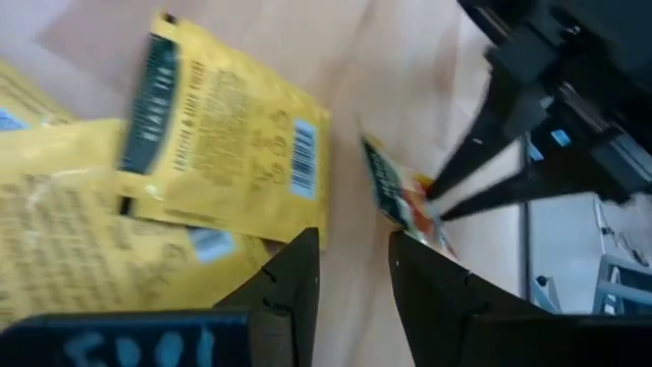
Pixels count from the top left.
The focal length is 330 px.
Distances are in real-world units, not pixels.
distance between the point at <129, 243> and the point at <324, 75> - 11.2 cm
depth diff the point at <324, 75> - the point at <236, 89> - 4.1 cm
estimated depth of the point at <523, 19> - 13.6 cm
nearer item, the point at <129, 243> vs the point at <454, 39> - the point at <129, 243>
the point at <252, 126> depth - 11.6 cm
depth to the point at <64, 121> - 8.8 cm
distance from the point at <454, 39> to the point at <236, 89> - 21.0 cm
